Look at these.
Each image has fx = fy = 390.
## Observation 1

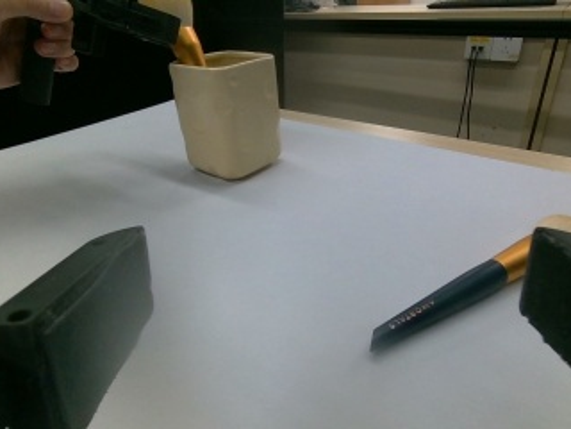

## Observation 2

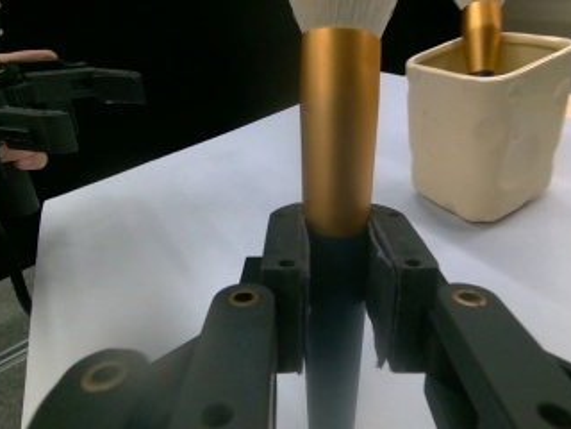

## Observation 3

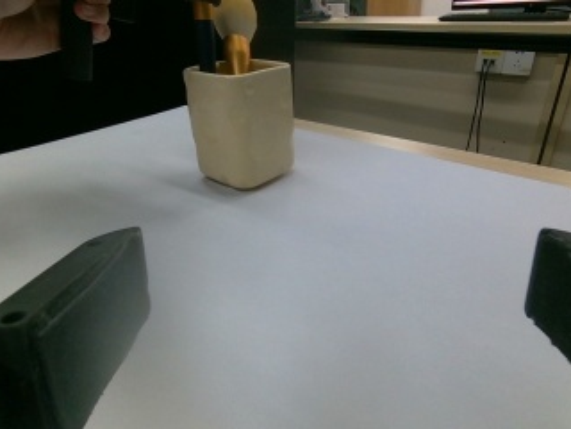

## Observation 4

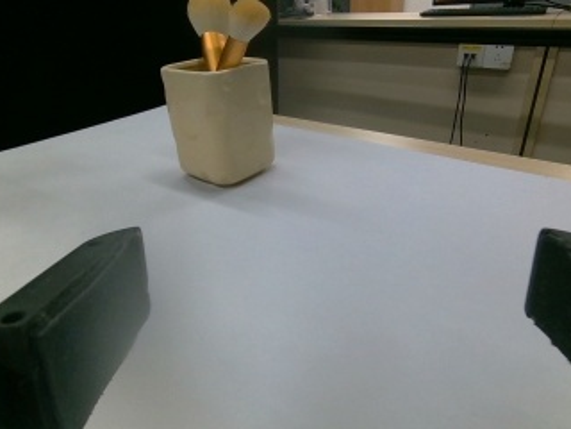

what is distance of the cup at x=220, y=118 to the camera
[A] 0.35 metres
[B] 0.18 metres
[A]
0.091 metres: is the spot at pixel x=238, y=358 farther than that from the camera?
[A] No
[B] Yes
[B]
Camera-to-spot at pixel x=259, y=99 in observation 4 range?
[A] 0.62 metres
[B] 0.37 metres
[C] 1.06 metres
[B]
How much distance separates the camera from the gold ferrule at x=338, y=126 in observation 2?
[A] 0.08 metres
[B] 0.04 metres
[A]
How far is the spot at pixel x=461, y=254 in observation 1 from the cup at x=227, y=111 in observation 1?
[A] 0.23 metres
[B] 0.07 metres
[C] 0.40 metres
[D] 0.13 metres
[A]
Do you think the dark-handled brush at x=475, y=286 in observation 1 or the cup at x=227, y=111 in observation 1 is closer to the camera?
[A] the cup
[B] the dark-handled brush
[B]
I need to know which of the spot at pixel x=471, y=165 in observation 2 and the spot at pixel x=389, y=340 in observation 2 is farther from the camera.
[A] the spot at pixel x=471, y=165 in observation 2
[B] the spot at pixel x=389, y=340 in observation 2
[A]
